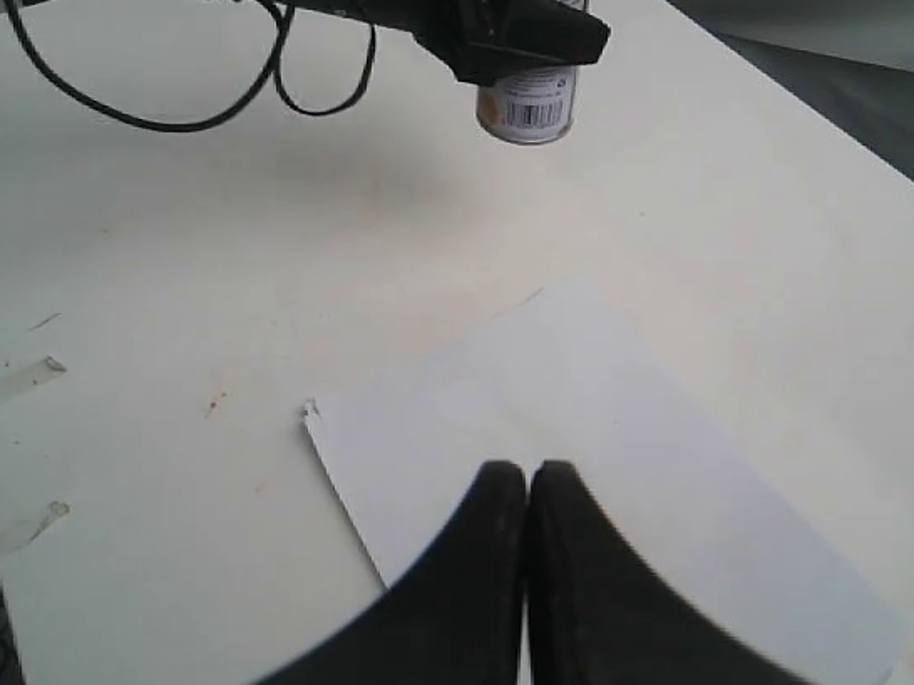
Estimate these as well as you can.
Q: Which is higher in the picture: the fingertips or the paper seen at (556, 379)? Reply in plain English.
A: The paper seen at (556, 379) is higher in the picture.
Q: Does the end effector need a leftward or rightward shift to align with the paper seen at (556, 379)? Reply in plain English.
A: Relative to my fingers, the paper seen at (556, 379) is on my right.
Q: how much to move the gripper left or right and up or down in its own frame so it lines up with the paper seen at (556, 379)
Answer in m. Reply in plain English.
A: Aligning the claw with the paper seen at (556, 379) in gripper coordinates takes 0.030 metres right and 0.146 metres down.
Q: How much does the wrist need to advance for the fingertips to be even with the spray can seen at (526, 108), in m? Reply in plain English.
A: The forward offset of the spray can seen at (526, 108) from the gripper's fingertips along the gripper's axis is 0.418 metres.
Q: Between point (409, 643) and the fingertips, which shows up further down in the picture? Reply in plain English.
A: In the picture, point (409, 643) appears further down.
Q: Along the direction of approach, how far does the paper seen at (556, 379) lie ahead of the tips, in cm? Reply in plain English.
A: In the pointing direction, the distance still to close between the jaws and the paper seen at (556, 379) is 40.2 centimetres.
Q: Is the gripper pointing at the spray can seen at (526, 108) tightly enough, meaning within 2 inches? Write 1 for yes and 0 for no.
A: 1
